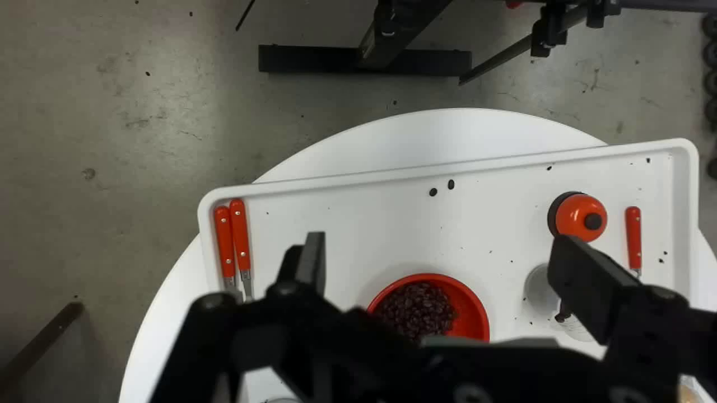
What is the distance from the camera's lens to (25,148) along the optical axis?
1.15 metres

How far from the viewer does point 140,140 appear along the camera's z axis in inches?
46.68

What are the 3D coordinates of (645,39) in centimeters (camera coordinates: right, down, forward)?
(96.4, -54.5, 137.9)

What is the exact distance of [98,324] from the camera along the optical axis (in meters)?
1.22

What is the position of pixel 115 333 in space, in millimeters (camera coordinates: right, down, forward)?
(-723, 395, 1229)

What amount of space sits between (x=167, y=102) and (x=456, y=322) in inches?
40.72

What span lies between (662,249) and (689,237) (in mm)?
37

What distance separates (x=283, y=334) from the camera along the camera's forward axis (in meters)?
0.11

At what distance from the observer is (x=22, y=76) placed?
1.13 meters

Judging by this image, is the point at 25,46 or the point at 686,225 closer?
the point at 686,225

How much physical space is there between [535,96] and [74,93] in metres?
1.39

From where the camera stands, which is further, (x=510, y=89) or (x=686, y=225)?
(x=510, y=89)

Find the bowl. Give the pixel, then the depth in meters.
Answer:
(469, 315), 0.543 meters

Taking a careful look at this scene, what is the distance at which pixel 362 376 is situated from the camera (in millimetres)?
85

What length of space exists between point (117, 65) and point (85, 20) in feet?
0.47

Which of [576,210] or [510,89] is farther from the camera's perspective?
[510,89]

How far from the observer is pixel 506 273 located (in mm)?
552

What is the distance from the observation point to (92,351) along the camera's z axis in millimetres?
1225

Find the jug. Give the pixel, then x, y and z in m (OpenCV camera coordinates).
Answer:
(538, 291), at (0.246, 0.122, 0.561)
